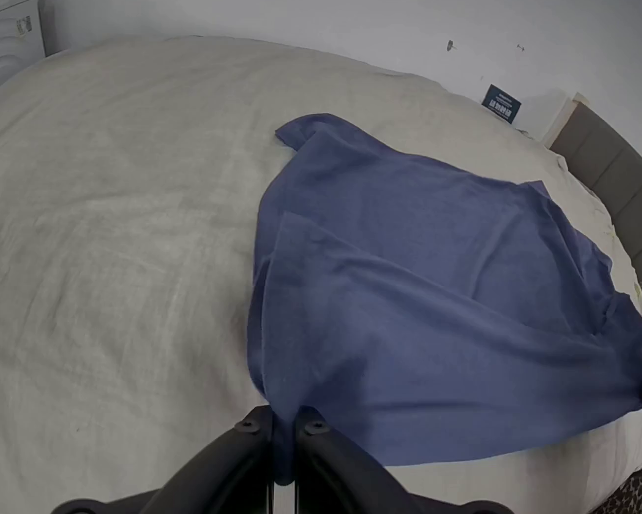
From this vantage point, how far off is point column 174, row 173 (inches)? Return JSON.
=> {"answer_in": 9.3}
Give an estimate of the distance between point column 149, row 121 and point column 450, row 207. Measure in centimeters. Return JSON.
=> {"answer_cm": 37.7}
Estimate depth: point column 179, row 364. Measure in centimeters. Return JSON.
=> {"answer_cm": 14.4}
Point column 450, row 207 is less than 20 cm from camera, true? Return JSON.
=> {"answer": false}
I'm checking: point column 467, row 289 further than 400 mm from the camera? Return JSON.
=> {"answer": false}
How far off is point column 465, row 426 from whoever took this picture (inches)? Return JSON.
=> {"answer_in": 6.4}
